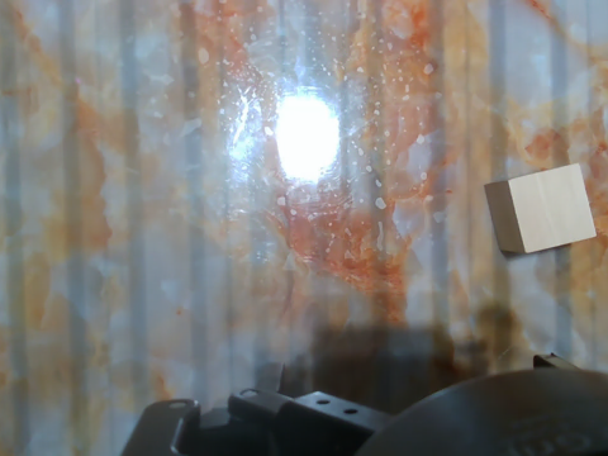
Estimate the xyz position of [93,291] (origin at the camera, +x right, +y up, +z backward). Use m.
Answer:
(-0.158, -0.048, -0.430)

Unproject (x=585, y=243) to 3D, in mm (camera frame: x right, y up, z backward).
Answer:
(209, -12, -426)

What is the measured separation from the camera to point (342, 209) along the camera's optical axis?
1.403 ft

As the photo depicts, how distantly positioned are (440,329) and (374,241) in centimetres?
8.3

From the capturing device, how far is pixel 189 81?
16.81 inches

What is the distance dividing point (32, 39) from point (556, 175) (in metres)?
0.385

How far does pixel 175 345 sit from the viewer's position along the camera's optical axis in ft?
1.411

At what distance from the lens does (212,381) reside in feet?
1.411

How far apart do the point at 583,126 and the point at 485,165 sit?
77 millimetres

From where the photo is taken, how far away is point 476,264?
42.7cm

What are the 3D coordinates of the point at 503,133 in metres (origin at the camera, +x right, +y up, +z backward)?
(0.148, 0.070, -0.425)

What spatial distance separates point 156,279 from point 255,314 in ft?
0.258

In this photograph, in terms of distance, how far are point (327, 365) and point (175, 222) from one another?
156 mm

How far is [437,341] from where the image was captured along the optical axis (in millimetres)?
428

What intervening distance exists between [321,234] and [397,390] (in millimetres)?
130

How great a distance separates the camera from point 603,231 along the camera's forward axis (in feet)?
1.396

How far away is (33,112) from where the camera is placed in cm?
42.9

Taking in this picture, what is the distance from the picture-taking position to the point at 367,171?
427mm
